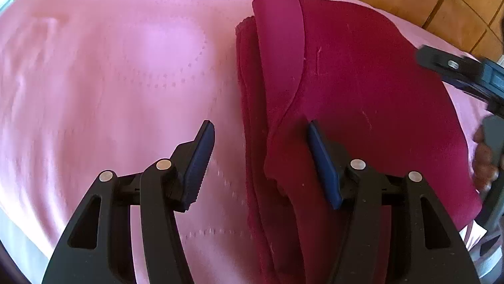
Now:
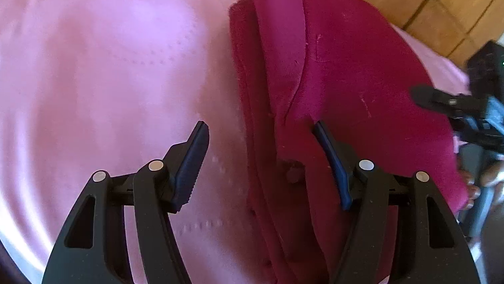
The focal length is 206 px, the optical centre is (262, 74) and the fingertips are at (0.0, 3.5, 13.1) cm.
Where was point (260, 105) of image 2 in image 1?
[258, 123]
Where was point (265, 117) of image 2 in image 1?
[261, 134]
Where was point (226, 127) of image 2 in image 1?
[232, 145]
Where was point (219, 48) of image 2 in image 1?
[227, 69]
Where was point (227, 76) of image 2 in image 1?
[234, 98]
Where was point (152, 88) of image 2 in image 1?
[165, 110]
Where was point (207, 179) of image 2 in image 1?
[212, 191]
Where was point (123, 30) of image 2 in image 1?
[138, 55]
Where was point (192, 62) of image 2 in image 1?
[202, 84]
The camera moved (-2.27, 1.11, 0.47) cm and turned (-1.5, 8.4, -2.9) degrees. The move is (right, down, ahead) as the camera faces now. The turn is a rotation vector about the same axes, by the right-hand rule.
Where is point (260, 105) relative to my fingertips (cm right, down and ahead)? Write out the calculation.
In image 1: (258, 123)
Lens distortion: small
Without the rotation = (258, 123) rotated by (1.5, -8.4, 2.9) degrees = (225, 117)
Disparity in x = 225 - 260 = -35 px
Pixels from centre = 225 - 262 = -37 px
Depth = (focal length · move right - pixels from centre · move ahead) / disparity = (206 · (-2.27) - (-37) · 0.47) / (-35) = (-467.62 - (-17.39)) / (-35) = -450.23 / (-35) = 12.9 cm
Right of the camera = (x - centre x) · depth / focal length = (260 - 262) · 12.9 / 206 = -0.1 cm
Down from the camera = (y - centre y) · depth / focal length = (105 - 74) · 12.9 / 206 = 1.9 cm
Offset = (right, down, depth) - fingertips = (-0.1, 1.9, 12.9) - (0.0, 3.5, 13.1) = (-0.1, -1.6, -0.2) cm
Between the fingers? maybe
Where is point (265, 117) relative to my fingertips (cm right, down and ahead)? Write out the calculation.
In image 1: (261, 134)
Lens distortion: small
Without the rotation = (261, 134) rotated by (1.5, -8.4, 2.9) degrees = (228, 128)
Disparity in x = 228 - 265 = -37 px
Pixels from centre = 228 - 262 = -34 px
Depth = (focal length · move right - pixels from centre · move ahead) / disparity = (206 · (-2.27) - (-34) · 0.47) / (-37) = (-467.62 - (-15.98)) / (-37) = -451.64 / (-37) = 12.2 cm
Right of the camera = (x - centre x) · depth / focal length = (265 - 262) · 12.2 / 206 = 0.2 cm
Down from the camera = (y - centre y) · depth / focal length = (117 - 74) · 12.2 / 206 = 2.5 cm
Offset = (right, down, depth) - fingertips = (0.2, 2.5, 12.2) - (0.0, 3.5, 13.1) = (0.2, -1.0, -0.9) cm
Between the fingers? maybe
